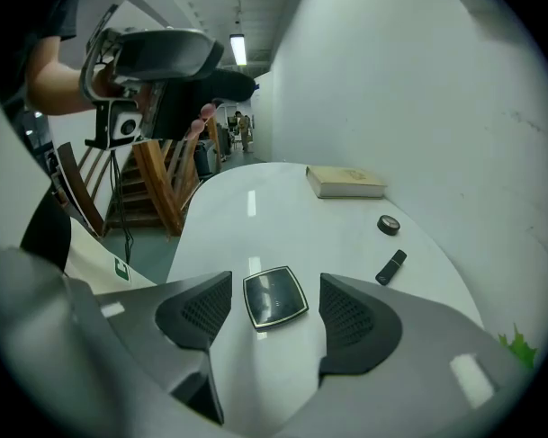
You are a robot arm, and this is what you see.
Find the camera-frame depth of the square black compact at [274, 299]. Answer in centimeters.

14.7 centimeters.

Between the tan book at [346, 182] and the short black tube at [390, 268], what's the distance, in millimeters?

~245 millimeters

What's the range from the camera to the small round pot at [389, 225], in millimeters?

238 millimeters or so.

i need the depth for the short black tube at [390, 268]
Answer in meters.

That's 0.161 meters.

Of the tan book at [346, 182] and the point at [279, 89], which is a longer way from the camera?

The farther one is the point at [279, 89].

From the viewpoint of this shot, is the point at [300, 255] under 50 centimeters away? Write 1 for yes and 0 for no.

1

